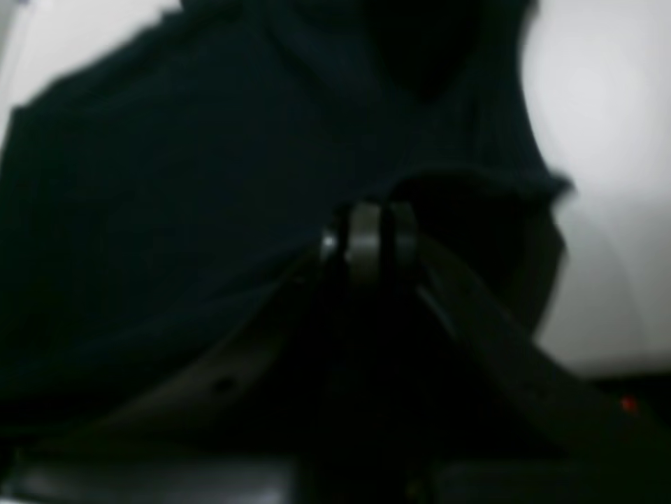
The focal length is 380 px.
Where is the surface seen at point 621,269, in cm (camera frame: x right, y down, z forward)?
(13.8, 0.8, 16.9)

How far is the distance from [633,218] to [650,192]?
1.5cm

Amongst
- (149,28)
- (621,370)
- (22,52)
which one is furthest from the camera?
(22,52)

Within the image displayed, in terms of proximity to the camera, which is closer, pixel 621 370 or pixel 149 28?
pixel 621 370

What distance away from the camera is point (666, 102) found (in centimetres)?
17.4

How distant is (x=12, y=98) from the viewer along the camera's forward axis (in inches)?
23.94

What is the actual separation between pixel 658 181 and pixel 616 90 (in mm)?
55

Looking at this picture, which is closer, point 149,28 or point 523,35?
point 523,35

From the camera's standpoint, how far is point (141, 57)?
433 mm

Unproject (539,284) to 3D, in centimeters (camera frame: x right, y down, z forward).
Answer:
(10.0, 1.6, 17.7)

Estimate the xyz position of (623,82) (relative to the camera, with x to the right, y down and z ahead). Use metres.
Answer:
(0.153, -0.090, 0.186)

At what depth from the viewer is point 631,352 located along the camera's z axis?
0.16m

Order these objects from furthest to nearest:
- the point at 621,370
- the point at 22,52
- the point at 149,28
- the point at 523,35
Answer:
the point at 22,52 > the point at 149,28 > the point at 523,35 > the point at 621,370

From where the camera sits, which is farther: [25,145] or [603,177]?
[25,145]

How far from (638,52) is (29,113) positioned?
2.244 ft

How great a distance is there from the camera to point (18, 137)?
0.56 metres

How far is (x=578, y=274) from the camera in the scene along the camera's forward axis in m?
0.17

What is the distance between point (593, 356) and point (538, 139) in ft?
0.38

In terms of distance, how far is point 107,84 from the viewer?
46.2 cm

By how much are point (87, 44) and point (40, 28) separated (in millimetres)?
176

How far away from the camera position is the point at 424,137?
234mm

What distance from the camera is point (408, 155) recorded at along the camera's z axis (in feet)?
0.78

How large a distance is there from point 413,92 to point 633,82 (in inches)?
4.84
